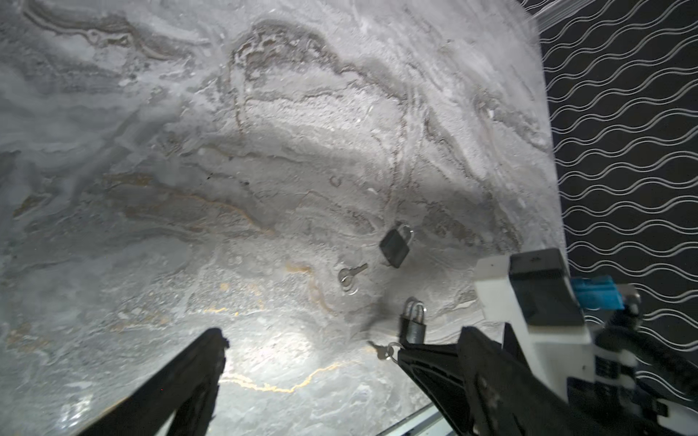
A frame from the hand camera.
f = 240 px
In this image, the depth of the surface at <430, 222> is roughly 33.4 centimeters.
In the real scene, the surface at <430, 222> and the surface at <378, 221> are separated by 9.3 centimeters, point to point.
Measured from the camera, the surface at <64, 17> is 16.0 centimeters away.
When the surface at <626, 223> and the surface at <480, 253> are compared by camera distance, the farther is the surface at <626, 223>.
